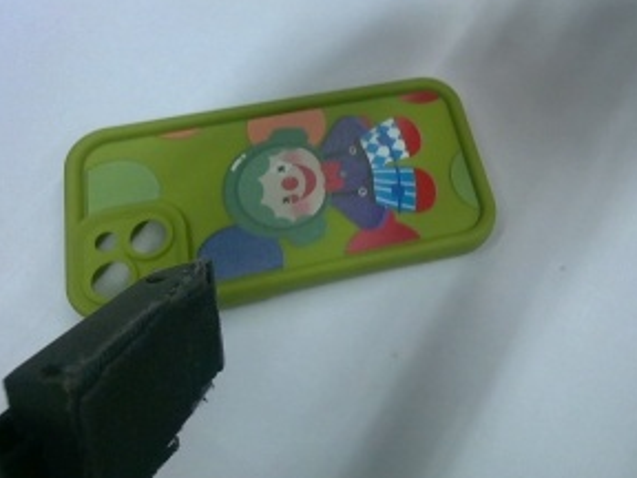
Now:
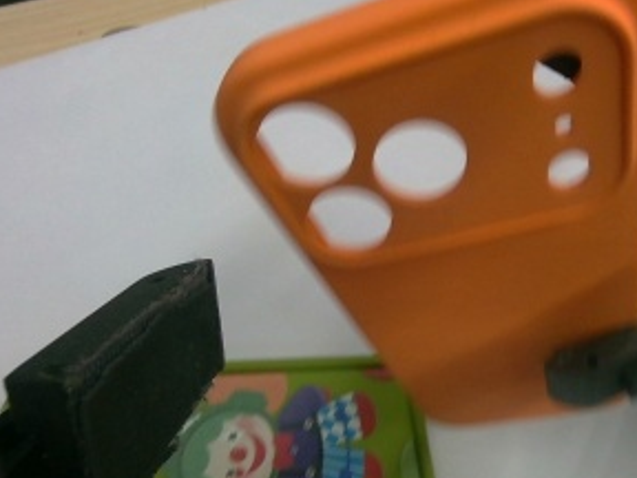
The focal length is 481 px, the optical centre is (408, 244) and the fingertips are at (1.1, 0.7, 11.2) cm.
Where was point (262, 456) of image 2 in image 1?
[313, 182]
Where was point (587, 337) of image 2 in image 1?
out of view
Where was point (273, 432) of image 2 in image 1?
[319, 161]
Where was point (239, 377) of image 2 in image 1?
[275, 117]
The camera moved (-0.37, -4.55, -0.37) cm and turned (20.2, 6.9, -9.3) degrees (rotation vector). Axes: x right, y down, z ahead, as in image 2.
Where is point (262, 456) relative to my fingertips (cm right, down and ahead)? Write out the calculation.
Match in image 1: (313, 182)
Lens distortion: small
Corrected for the turn = (313, 182) rotated by (-20.2, -6.9, 9.3) degrees = (247, 334)
Parallax in y = 334 - 456 = -122 px
Pixels from centre = 334 - 244 = 90 px
Depth = (focal length * move down - pixels from centre * move ahead) / parallax = (481 * (-4.55) - 90 * (-0.37)) / (-122) = (-2188.55 - (-33.3)) / (-122) = -2155.25 / (-122) = 17.7 cm
Right of the camera: about -5.5 cm
Down from the camera: about 7.9 cm
Offset = (right, down, depth) - fingertips = (-5.5, 7.9, 17.7) - (1.1, 0.7, 11.2) = (-6.6, 7.2, 6.5) cm
Between the fingers? no
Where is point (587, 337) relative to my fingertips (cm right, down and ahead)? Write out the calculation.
Match in image 1: out of view, so can't triangulate
Depth by eye: about 13.1 cm
Right of the camera = (x - centre x) * depth / focal length = (587 - 408) * 13.1 / 481 = 4.9 cm
Down from the camera = (y - centre y) * depth / focal length = (337 - 244) * 13.1 / 481 = 2.5 cm
Offset = (right, down, depth) - fingertips = (4.9, 2.5, 13.1) - (1.1, 0.7, 11.2) = (3.8, 1.8, 1.9) cm
Between the fingers? no
